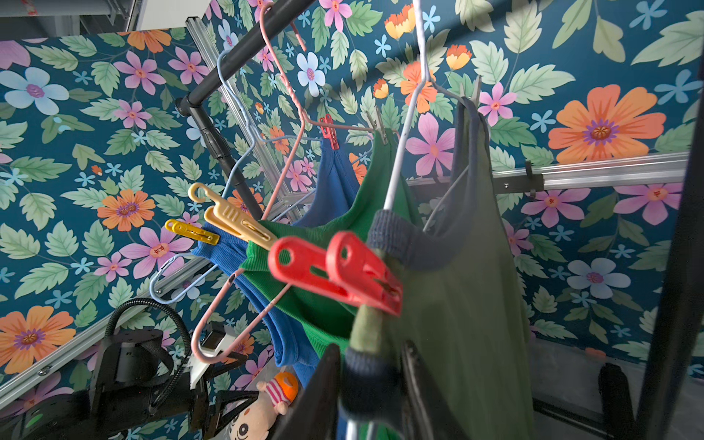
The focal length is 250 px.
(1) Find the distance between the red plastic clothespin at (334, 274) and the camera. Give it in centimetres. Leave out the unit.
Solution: 7.5
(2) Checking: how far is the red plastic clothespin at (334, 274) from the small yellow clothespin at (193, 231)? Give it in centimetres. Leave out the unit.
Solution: 28.5
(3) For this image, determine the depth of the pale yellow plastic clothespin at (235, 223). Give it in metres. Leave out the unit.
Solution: 0.190
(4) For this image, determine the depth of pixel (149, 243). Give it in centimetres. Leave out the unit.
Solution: 63.7
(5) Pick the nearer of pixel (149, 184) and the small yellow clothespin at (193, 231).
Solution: small yellow clothespin at (193, 231)
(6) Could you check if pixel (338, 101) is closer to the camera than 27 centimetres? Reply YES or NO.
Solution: NO
